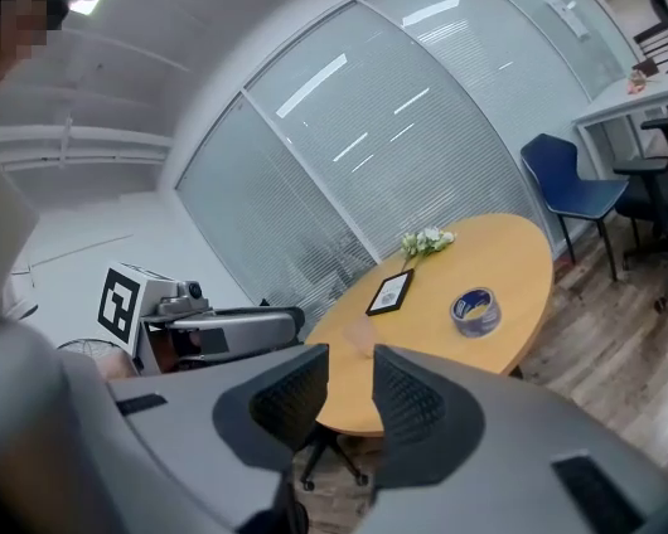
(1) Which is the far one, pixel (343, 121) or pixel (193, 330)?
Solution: My answer is pixel (343, 121).
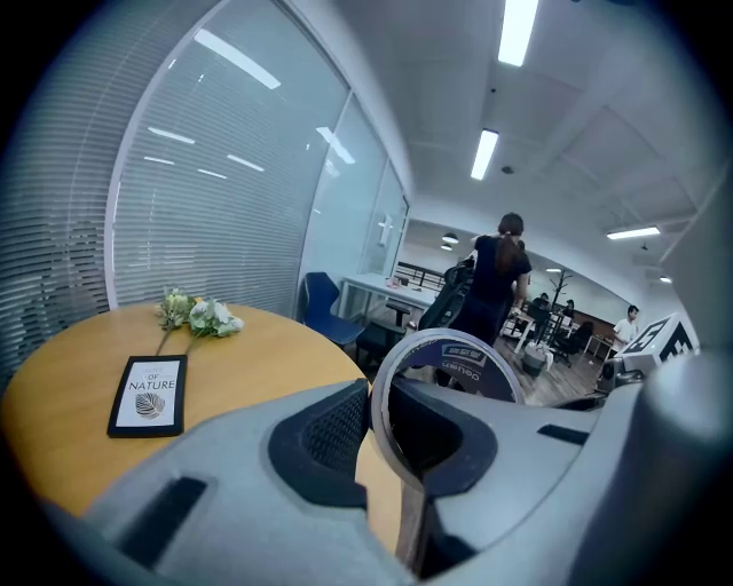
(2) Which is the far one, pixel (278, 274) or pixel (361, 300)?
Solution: My answer is pixel (361, 300).
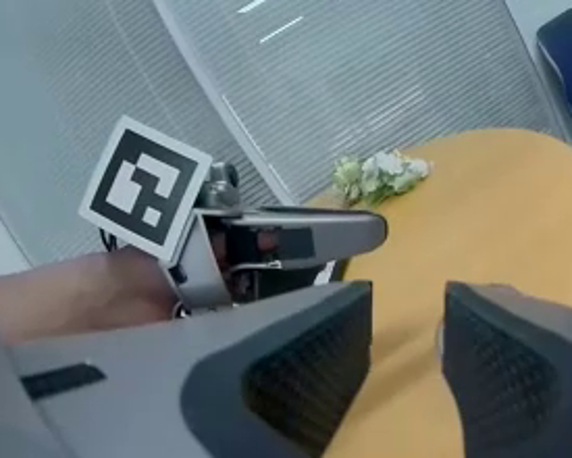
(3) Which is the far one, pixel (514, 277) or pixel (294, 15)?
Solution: My answer is pixel (294, 15).
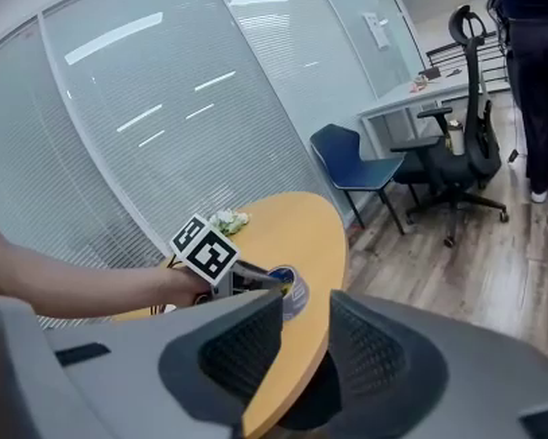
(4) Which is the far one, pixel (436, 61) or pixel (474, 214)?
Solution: My answer is pixel (436, 61).
